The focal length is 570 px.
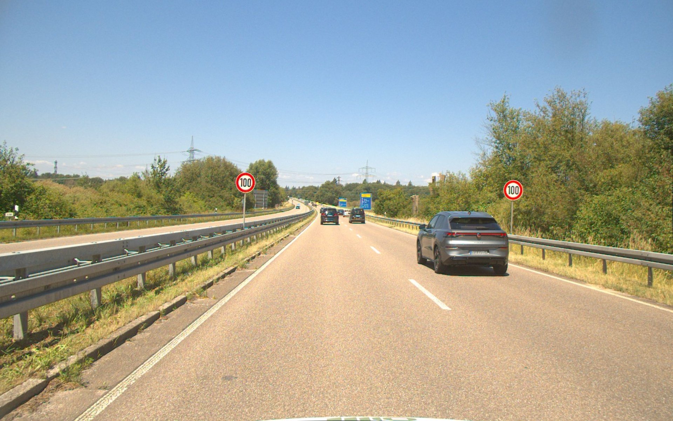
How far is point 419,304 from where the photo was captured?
930 centimetres

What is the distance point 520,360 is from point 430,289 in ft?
17.1

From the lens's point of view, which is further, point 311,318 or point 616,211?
point 616,211

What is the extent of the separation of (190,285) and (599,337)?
6.78 metres

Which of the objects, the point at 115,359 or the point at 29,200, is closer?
the point at 115,359

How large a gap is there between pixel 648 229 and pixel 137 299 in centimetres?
1558

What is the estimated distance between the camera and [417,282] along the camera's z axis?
12.0m

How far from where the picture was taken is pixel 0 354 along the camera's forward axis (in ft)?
17.6

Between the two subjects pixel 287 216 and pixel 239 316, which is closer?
pixel 239 316

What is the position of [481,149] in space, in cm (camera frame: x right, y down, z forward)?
(989, -391, 4027)

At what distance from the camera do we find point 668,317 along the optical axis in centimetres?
829

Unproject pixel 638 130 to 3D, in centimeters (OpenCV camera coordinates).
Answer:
(1049, -258, 2004)

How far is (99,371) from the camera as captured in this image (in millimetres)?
5355

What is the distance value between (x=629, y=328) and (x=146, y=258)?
7184 millimetres

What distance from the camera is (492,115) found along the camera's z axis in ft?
136

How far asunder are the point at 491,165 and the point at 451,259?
35.8m

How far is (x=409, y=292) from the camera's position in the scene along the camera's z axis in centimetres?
1065

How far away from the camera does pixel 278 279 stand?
40.9 ft

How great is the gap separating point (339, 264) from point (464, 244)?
4.47 meters

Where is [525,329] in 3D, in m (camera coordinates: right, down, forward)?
(2.41, 1.52, 7.42)

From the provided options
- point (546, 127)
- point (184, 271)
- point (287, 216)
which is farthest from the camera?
point (287, 216)

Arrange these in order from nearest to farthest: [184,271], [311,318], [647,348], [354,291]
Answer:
[647,348], [311,318], [354,291], [184,271]

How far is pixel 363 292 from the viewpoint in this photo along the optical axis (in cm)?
1058
